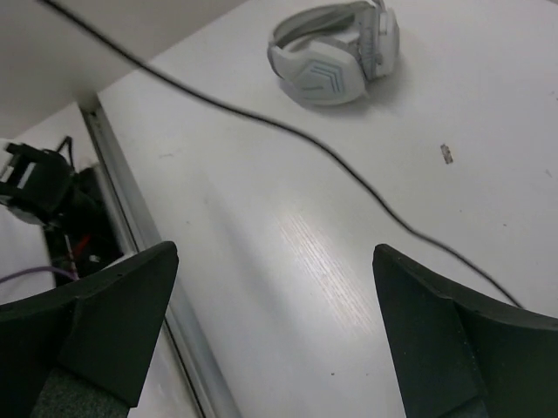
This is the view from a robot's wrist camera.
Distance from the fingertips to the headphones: thirty-eight centimetres.
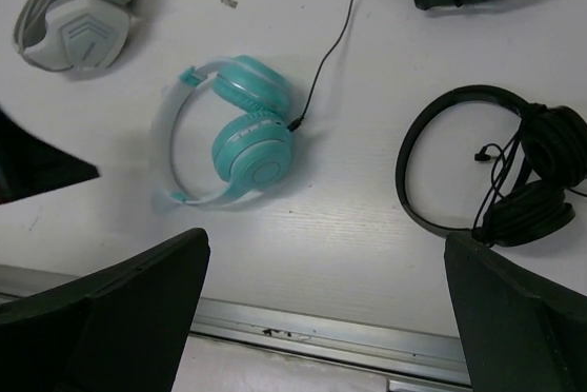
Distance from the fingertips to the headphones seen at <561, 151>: twenty-six centimetres.
